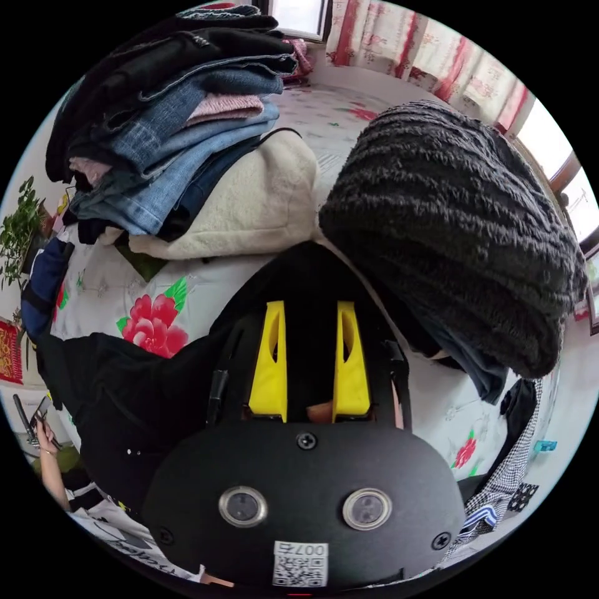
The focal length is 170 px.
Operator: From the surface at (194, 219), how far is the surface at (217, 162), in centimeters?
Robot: 8.2 cm
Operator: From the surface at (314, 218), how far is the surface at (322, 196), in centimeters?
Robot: 6.3 cm
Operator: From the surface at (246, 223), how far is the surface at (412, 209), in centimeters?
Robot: 19.3 cm
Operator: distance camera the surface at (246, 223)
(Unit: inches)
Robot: 8.2 in
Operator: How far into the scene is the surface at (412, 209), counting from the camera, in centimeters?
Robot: 8.3 cm
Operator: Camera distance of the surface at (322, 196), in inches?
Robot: 9.5 in
